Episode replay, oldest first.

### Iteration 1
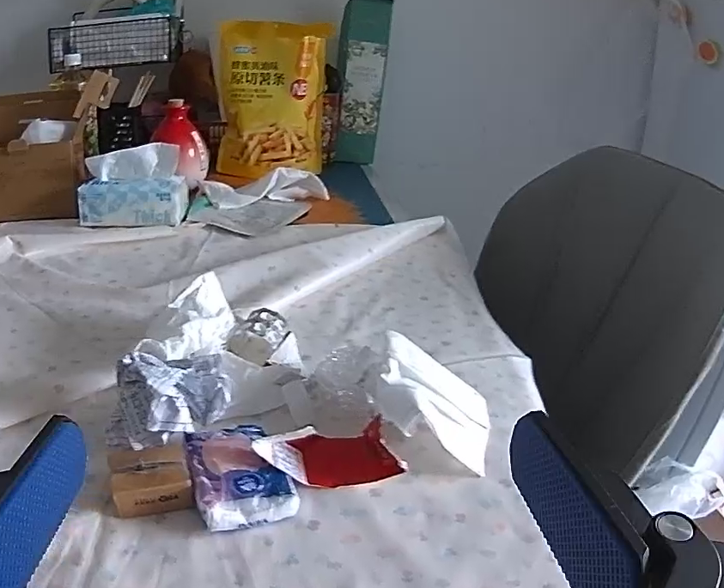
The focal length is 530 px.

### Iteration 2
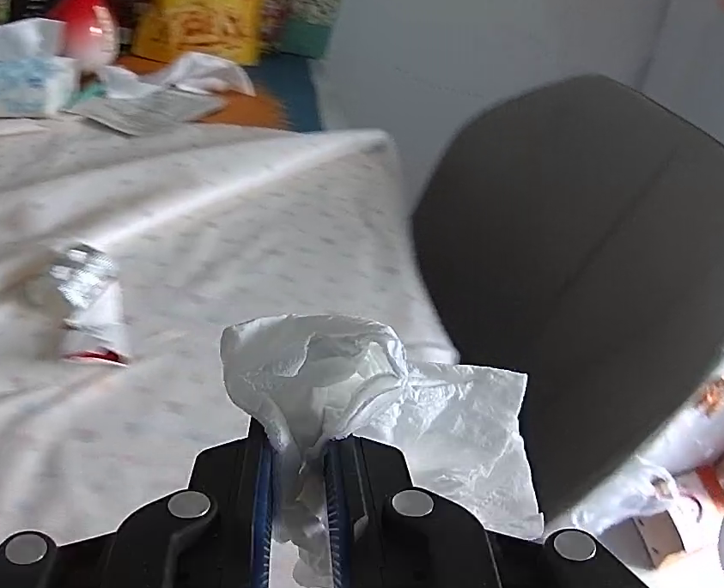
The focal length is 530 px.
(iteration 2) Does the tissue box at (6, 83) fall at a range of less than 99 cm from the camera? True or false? true
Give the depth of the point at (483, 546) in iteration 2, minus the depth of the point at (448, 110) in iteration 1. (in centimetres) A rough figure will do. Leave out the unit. -108
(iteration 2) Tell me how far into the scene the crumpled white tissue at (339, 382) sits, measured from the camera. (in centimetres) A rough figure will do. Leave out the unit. 10
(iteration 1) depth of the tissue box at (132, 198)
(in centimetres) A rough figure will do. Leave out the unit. 63
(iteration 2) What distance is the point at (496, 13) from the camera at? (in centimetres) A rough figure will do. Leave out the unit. 93
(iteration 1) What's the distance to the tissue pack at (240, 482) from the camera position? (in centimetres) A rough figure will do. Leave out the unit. 29
